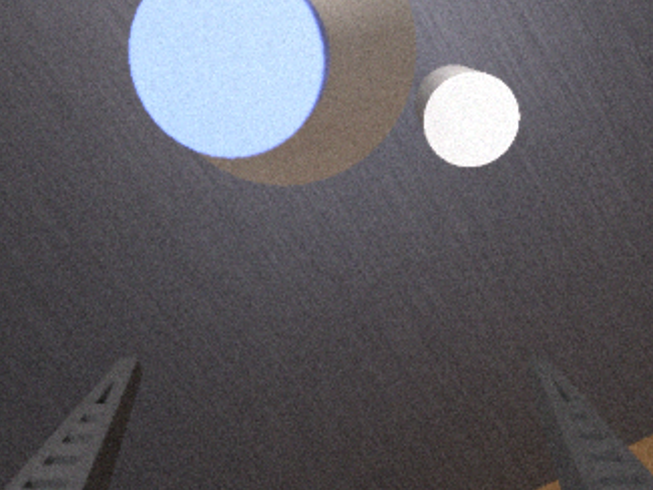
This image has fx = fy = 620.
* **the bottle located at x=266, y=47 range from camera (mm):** 92
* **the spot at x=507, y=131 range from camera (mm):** 202
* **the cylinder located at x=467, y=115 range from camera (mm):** 202
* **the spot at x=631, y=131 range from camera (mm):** 254
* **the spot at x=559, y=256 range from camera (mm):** 274
